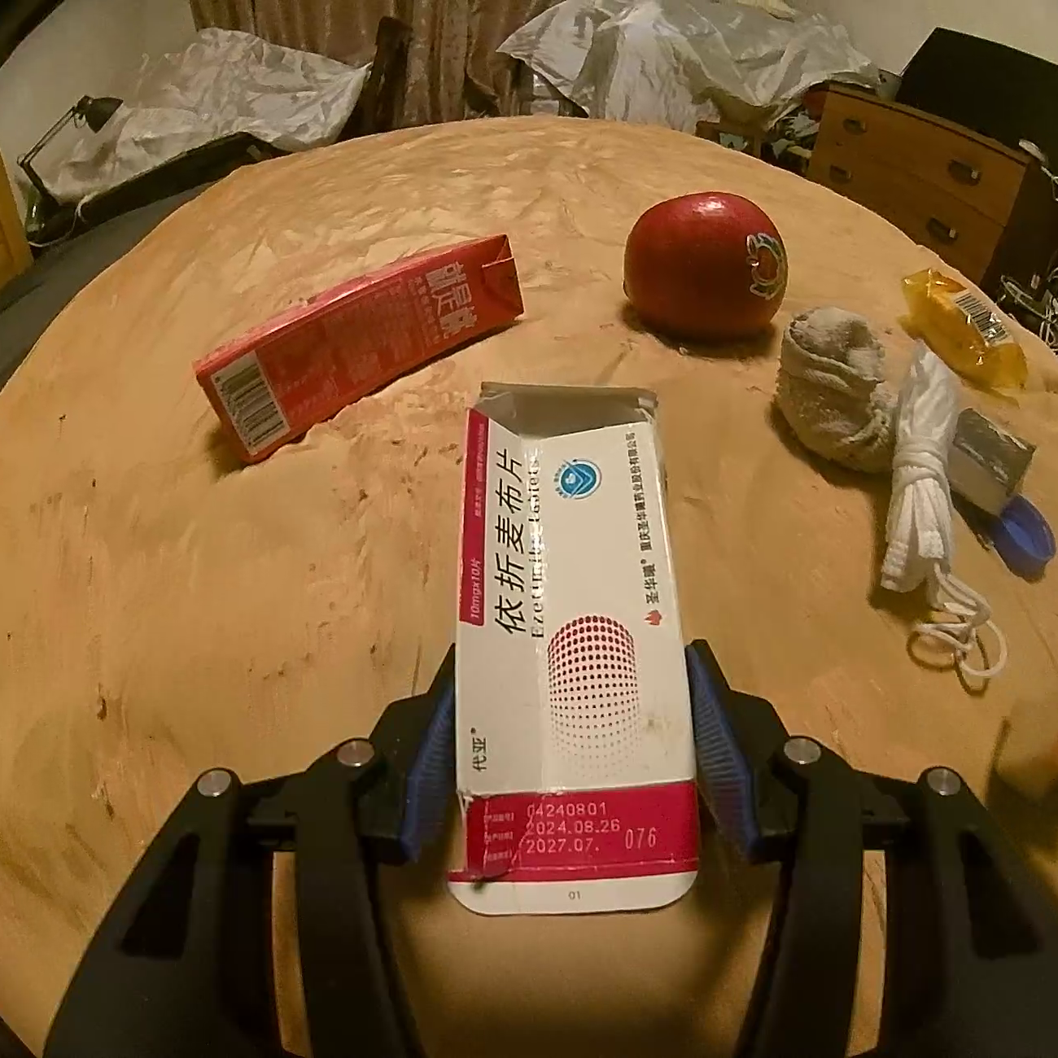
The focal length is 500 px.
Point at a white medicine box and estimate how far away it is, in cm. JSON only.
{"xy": [569, 587], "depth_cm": 12.0}
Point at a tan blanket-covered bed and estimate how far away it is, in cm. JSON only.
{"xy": [170, 570], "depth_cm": 11.8}
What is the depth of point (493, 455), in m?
0.13
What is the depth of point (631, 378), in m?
0.18
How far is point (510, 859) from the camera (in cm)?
8.7
